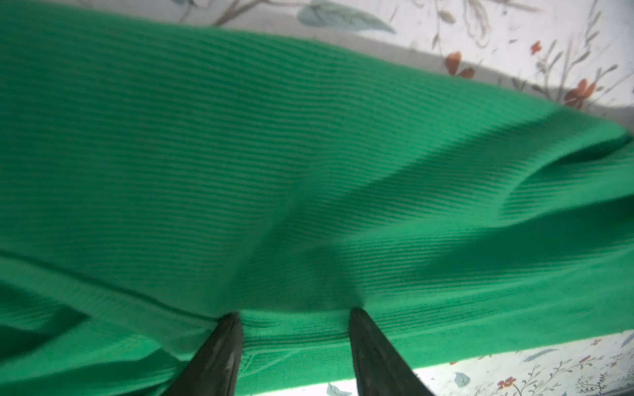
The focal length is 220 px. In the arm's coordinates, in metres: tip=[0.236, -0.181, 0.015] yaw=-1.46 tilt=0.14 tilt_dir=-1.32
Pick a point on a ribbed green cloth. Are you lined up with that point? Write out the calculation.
Ribbed green cloth: at (285, 180)
Going straight down, the gripper lands at: (296, 323)
Offset right in the image: about -0.003 m
Offset up in the image: about 0.060 m
Image right, in the arm's axes = (cos(yaw), sin(yaw)) = (cos(-1.46), sin(-1.46)) = (0.111, -0.994)
Image up, in the arm's axes = (-sin(yaw), cos(yaw)) = (0.994, 0.111)
Move = offset right * image right + offset up * image up = -0.003 * (0.111, -0.994) + 0.060 * (0.994, 0.111) = (0.059, 0.010) m
New position = tip + move = (0.236, -0.181) + (0.059, 0.010) = (0.295, -0.171) m
Length of the move = sqrt(0.059^2 + 0.010^2) = 0.060 m
Lined up (within 0.02 m)? 0.060 >= 0.02, so no
